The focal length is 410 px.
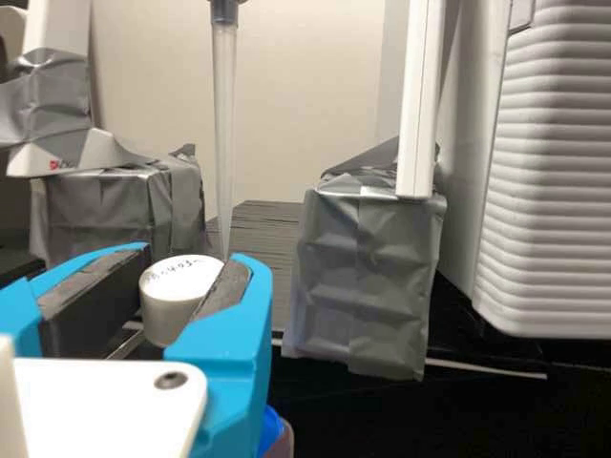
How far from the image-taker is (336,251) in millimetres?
259

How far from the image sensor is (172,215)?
0.34 metres

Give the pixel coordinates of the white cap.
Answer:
(179, 279)

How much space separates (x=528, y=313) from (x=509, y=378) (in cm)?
9.0

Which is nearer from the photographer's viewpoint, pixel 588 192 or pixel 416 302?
pixel 588 192

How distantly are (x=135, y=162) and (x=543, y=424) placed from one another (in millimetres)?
373

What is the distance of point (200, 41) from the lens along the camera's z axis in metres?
0.82

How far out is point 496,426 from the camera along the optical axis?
0.30 meters

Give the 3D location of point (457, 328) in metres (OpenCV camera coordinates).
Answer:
(0.116, 0.075, 0.319)

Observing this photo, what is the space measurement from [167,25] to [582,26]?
0.81 m

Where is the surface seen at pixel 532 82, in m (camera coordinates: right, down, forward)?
(0.112, -0.073, 0.208)

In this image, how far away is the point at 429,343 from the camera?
0.981 ft

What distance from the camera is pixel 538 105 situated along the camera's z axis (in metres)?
0.21

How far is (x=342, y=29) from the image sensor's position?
772mm

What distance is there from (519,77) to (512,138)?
1.21 inches

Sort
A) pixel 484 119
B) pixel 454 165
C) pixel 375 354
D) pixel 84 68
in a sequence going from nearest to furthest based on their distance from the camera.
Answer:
pixel 484 119 < pixel 375 354 < pixel 454 165 < pixel 84 68

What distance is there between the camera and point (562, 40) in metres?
0.20

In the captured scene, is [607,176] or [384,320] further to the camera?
[384,320]
